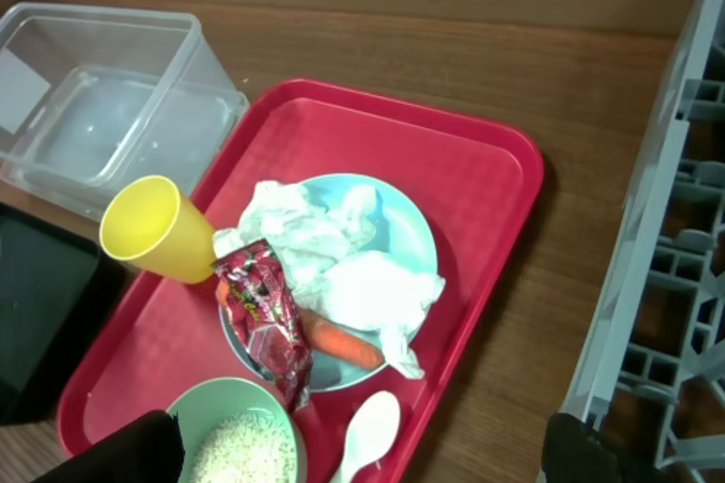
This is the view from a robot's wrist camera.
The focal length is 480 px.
Q1. teleop check: sideways distance from claw to the red shiny wrapper seen at <261, 307> (centimeters)?
A1. Probably 7.4 centimeters to the left.

Q2. Where is the cup seen at <169, 238> left-right relative to the gripper fingers, and how far (centimeters)?
A2. Estimate: 14.8 centimeters to the left.

Q3. Tell me how far into the scene the red tray seen at <320, 129> sits, measured from the camera. I need it in centimeters.
A3. 46.7 centimeters, roughly.

